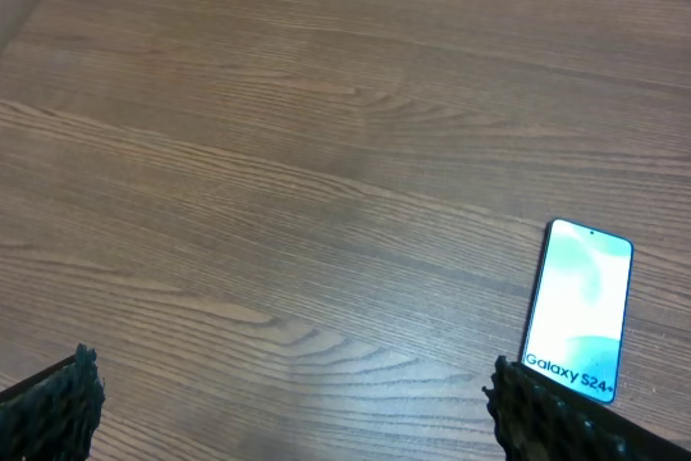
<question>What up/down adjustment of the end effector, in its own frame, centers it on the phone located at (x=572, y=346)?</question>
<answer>down 17.4cm</answer>
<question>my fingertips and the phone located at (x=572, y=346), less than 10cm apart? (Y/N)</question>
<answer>N</answer>
